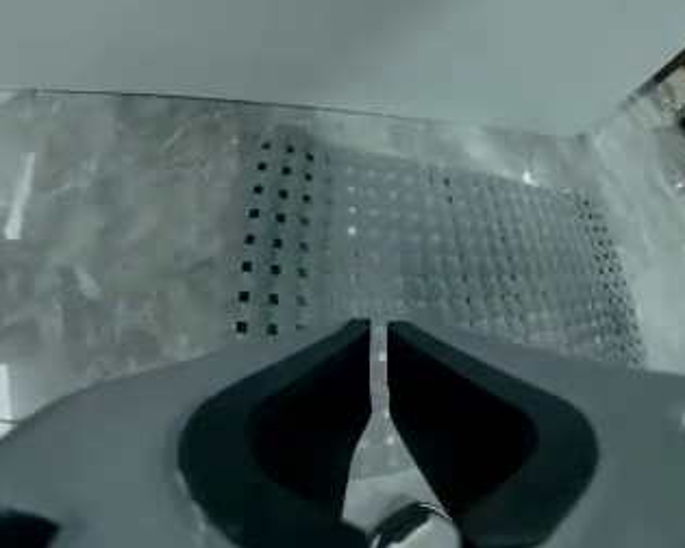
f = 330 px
the spot at (205,125) depth: 36.3 centimetres
Euclidean distance the spot at (644,35) to the mat at (429,244): 52.1 centimetres
